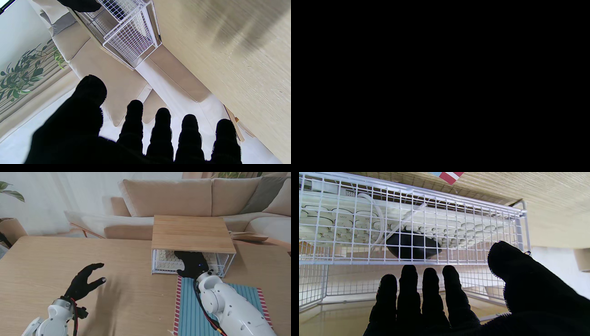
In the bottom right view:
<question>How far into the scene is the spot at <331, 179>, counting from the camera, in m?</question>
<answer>Its depth is about 0.113m.</answer>
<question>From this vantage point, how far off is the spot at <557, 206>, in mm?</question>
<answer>It's about 226mm away.</answer>
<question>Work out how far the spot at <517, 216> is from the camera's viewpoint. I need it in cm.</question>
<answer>Its depth is about 19.4cm.</answer>
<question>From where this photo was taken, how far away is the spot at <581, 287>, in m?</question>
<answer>Approximately 0.591m.</answer>
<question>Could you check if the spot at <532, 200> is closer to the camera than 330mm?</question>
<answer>Yep.</answer>
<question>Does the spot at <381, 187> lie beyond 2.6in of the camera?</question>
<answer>Yep.</answer>
